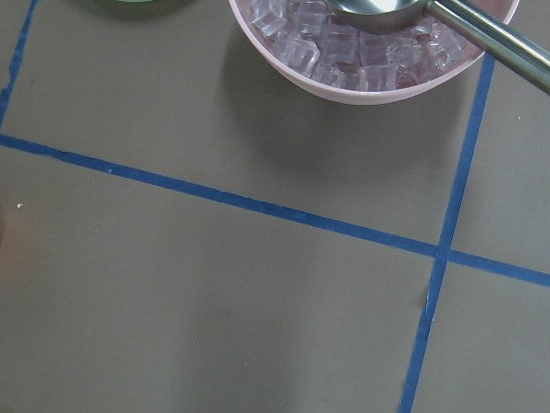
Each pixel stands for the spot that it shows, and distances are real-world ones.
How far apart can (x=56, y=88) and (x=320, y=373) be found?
33.6 centimetres

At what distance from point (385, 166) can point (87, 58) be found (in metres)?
0.279

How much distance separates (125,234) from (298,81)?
199mm

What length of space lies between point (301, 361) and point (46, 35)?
1.194ft

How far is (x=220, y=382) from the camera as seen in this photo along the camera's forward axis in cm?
37.8

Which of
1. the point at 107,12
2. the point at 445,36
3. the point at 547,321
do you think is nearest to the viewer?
the point at 445,36

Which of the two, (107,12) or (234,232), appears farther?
(107,12)

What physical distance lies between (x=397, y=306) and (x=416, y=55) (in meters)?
0.196

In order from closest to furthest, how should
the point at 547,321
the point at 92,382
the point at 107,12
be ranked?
the point at 547,321
the point at 92,382
the point at 107,12

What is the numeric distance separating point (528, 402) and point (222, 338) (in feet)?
0.820

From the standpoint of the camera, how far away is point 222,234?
390 mm

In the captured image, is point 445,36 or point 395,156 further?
point 395,156

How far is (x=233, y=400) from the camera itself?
376 millimetres

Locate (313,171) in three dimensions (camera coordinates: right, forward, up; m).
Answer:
(0.033, 0.390, 0.030)

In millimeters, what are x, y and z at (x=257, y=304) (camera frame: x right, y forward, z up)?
(-15, 382, -82)

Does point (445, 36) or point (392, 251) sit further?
point (392, 251)

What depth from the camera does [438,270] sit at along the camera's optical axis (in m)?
0.372

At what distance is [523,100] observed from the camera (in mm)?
381

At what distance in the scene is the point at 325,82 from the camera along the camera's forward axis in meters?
0.346

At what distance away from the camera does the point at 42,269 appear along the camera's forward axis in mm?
400

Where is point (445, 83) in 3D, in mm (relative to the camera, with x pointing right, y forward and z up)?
(145, 388, 104)

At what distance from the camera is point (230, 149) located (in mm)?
397

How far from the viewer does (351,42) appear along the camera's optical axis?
349 mm
